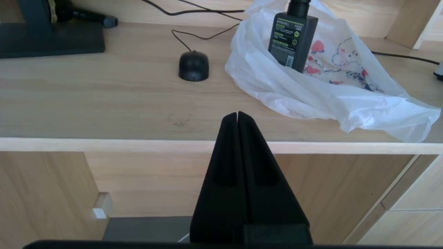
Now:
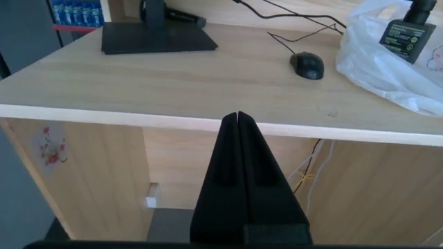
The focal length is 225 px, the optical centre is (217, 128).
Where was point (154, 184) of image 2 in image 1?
[102, 193]
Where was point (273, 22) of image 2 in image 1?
[193, 19]
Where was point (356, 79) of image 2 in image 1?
[237, 80]
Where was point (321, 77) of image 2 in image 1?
[204, 78]
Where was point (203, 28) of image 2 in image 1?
[109, 28]
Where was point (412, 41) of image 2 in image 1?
[295, 35]
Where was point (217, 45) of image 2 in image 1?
[104, 47]
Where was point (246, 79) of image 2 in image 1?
[111, 86]
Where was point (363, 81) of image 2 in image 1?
[243, 81]
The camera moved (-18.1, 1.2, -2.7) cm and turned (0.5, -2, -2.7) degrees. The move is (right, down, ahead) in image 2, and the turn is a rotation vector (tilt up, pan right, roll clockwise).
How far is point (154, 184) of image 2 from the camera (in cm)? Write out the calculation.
Same point in image 1: (102, 193)
Lens distortion: small
With the camera's turn undone = (102, 193) rotated by (-0.5, 2, 2.7) degrees = (109, 189)
Shift in x = 109 - 154 = -45 px
Pixels from centre = 109 - 217 = -108 px
Depth = (focal length · move right - pixels from centre · move ahead) / shift = (225 · (-18.1) - (-108) · (-2.7)) / (-45) = (-4072.5 - 291.6) / (-45) = -4364.1 / (-45) = 97.0 cm
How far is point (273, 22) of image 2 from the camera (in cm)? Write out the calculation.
Same point in image 1: (193, 19)
Lens distortion: small
With the camera's turn undone = (193, 19) rotated by (-0.5, 2, 2.7) degrees = (206, 21)
Shift in x = 206 - 273 = -67 px
Pixels from centre = 206 - 217 = -11 px
Depth = (focal length · move right - pixels from centre · move ahead) / shift = (225 · (-18.1) - (-11) · (-2.7)) / (-67) = (-4072.5 - 29.7) / (-67) = -4102.2 / (-67) = 61.2 cm
